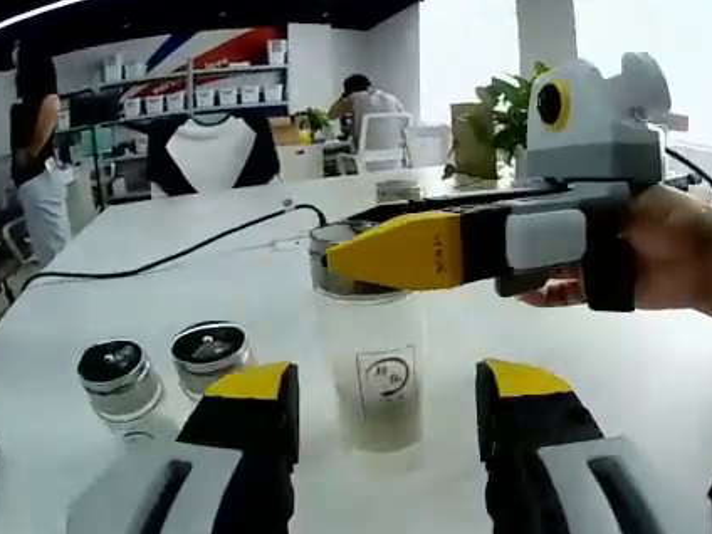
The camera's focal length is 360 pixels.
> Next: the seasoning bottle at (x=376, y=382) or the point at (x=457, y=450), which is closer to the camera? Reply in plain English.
Of the seasoning bottle at (x=376, y=382) and the point at (x=457, y=450), the lower depth value goes to the seasoning bottle at (x=376, y=382).
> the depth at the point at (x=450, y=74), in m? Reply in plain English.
Relative to the camera, the point at (x=450, y=74) sits at a depth of 3.379 m.
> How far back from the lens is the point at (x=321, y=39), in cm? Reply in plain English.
The z-distance from the camera to the point at (x=321, y=39) is 450.8 cm.
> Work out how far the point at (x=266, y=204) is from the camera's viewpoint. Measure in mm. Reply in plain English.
The depth of the point at (x=266, y=204) is 840 mm.
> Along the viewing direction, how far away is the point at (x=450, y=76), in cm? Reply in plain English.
From the viewpoint of this photo, the point at (x=450, y=76) is 338.8 cm away.
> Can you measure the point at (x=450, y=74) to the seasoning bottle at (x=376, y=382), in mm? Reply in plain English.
A string stretched from the point at (x=450, y=74) to the seasoning bottle at (x=376, y=382) would measure 4010 mm.
